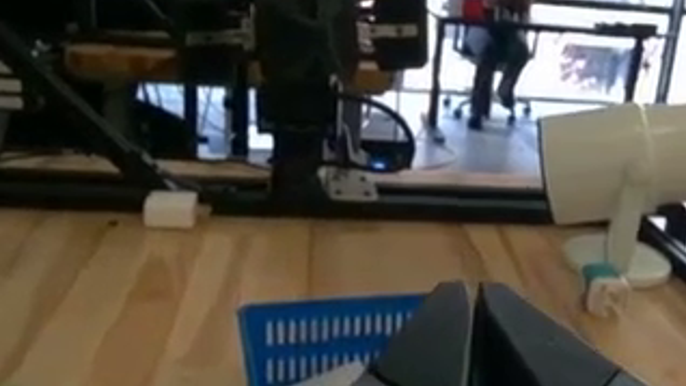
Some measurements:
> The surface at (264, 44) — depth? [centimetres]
51.1
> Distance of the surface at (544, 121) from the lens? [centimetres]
62.8
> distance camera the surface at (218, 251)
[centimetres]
65.6
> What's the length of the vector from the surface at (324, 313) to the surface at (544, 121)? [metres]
0.300
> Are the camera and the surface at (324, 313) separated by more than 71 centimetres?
no
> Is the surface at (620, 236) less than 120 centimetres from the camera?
yes
